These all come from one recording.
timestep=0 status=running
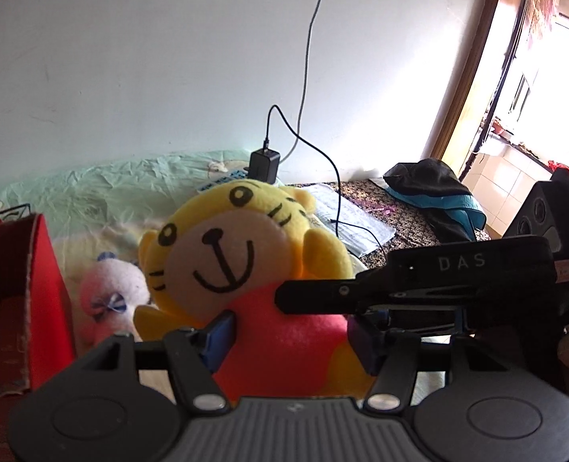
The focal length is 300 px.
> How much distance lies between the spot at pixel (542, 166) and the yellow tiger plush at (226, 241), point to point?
Measured in 3D, the distance from the spot at pixel (542, 166) to the yellow tiger plush at (226, 241) is 2471 millimetres.
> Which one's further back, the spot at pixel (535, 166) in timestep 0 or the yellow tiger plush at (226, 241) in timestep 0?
Depth comparison of the spot at pixel (535, 166) in timestep 0 and the yellow tiger plush at (226, 241) in timestep 0: the farther is the spot at pixel (535, 166) in timestep 0.
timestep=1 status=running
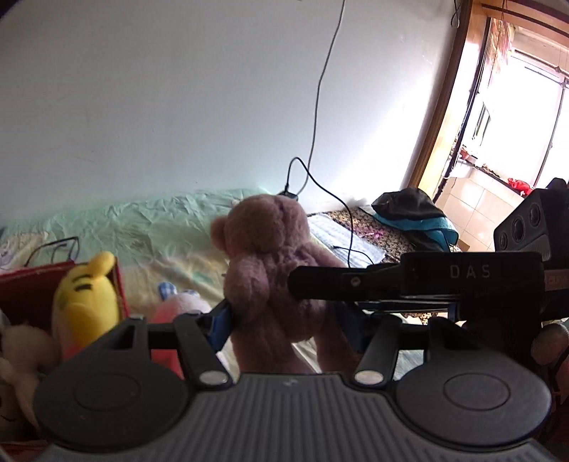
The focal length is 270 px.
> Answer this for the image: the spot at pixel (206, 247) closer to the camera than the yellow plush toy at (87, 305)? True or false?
False.
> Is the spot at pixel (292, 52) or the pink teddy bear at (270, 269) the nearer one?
For the spot at pixel (292, 52) versus the pink teddy bear at (270, 269), closer to the camera is the pink teddy bear at (270, 269).
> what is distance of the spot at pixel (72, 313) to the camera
In camera coordinates, the spot at pixel (72, 313) has a depth of 148 millimetres.
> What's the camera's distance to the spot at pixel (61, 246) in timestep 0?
The scene depth at the spot at pixel (61, 246) in timestep 0 is 357 millimetres.
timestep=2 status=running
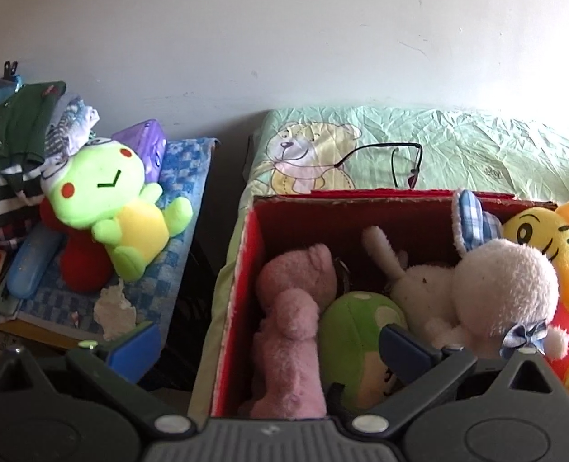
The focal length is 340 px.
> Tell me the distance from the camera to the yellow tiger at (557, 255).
Relative to the camera, the yellow tiger at (557, 255) sits at a depth of 187 millimetres.
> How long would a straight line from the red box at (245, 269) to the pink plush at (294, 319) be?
Between the red box at (245, 269) and the pink plush at (294, 319), the distance is 64 millimetres.
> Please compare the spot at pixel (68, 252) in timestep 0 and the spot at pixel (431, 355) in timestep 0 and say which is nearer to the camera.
Of the spot at pixel (431, 355) in timestep 0 and the spot at pixel (68, 252) in timestep 0, the one nearer the lens is the spot at pixel (431, 355) in timestep 0.
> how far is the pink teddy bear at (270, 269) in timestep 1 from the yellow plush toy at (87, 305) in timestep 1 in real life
A string stretched from the yellow plush toy at (87, 305) in timestep 1 to the pink teddy bear at (270, 269) in timestep 1 would measure 155 millimetres.
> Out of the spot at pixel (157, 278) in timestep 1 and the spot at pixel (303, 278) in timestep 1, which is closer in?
In the comparison between the spot at pixel (157, 278) in timestep 1 and the spot at pixel (303, 278) in timestep 1, the closer to the camera is the spot at pixel (303, 278) in timestep 1.
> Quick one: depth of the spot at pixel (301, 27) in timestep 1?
Along the camera's viewing axis, the spot at pixel (301, 27) in timestep 1 is 560 millimetres out.
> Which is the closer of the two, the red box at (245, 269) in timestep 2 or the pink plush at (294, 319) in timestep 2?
Of the red box at (245, 269) in timestep 2 and the pink plush at (294, 319) in timestep 2, the lower depth value goes to the pink plush.
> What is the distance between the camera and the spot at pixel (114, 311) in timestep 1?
As far as I can tell, the spot at pixel (114, 311) in timestep 1 is 185 millimetres from the camera.
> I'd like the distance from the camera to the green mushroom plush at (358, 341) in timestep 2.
The distance between the lens and the green mushroom plush at (358, 341) in timestep 2 is 216 millimetres.
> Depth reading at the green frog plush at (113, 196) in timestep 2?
The green frog plush at (113, 196) in timestep 2 has a depth from the camera of 365 millimetres.
